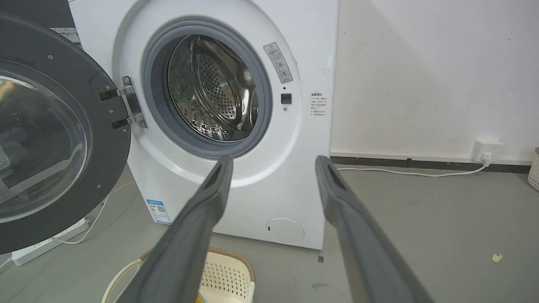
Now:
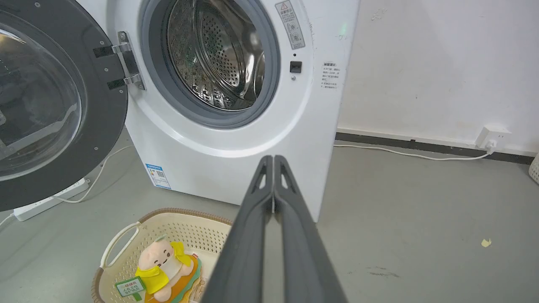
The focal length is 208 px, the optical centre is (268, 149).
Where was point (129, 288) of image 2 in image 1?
out of view
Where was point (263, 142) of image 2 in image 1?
[261, 170]
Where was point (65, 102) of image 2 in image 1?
[71, 142]
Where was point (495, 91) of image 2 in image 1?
[480, 105]
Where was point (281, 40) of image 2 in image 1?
[271, 76]
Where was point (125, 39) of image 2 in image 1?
[129, 83]
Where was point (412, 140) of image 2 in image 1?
[409, 159]
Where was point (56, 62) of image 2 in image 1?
[64, 107]
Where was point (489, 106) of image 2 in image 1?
[477, 120]
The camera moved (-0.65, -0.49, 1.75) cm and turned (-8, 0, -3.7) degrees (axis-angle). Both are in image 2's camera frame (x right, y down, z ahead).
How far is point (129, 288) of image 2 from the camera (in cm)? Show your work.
Match in image 1: out of view, so can't triangulate
Estimated depth: about 40.5 cm
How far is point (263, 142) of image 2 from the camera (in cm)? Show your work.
Match in image 1: (261, 170)
Lens distortion: small
Without the rotation = (261, 170) rotated by (8, 0, 3.7) degrees = (261, 140)
Disparity in x = 261 - 263 = -2 px, too small to triangulate
Estimated depth: about 52.9 cm
